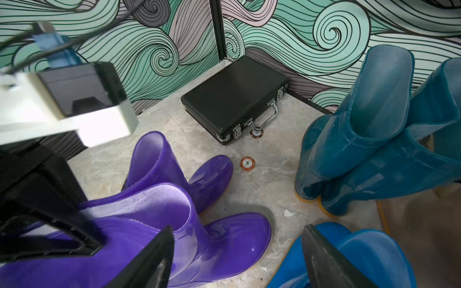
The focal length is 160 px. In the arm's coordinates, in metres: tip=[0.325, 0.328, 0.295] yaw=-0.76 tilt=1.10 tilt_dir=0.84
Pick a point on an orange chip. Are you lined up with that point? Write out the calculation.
Orange chip: pixel (247, 164)
Going straight down, the gripper lands at: (242, 259)
Offset right in the picture ≈ 0.017 m
Offset up in the picture ≈ 0.200 m
Picture right, in the arm's axes = (cos(yaw), sin(yaw)) = (cos(-0.76), sin(-0.76)) = (0.725, -0.689)
Picture up, in the arm's axes = (-sin(yaw), cos(yaw)) = (0.689, 0.725)
Move = offset right × picture right + offset up × picture up = 0.017 × (0.725, -0.689) + 0.200 × (0.689, 0.725) = (0.150, 0.133) m
Target = tip + move = (0.325, 0.328) + (0.150, 0.133) = (0.475, 0.461) m
Length of the move = √(0.150² + 0.133²) = 0.200 m
Lined up (within 0.02 m)? 0.200 ≥ 0.02, so no
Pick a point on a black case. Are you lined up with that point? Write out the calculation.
Black case: pixel (232, 100)
Going straight down, the gripper lands at: (242, 259)
Offset right in the picture ≈ -0.023 m
Offset up in the picture ≈ 0.365 m
Picture right, in the arm's axes = (cos(yaw), sin(yaw)) = (cos(-0.76), sin(-0.76)) = (0.725, -0.689)
Picture up, in the arm's axes = (-sin(yaw), cos(yaw)) = (0.689, 0.725)
Move = offset right × picture right + offset up × picture up = -0.023 × (0.725, -0.689) + 0.365 × (0.689, 0.725) = (0.235, 0.280) m
Target = tip + move = (0.325, 0.328) + (0.235, 0.280) = (0.560, 0.608) m
Length of the move = √(0.235² + 0.280²) = 0.366 m
Lined up (within 0.02 m)? 0.366 ≥ 0.02, so no
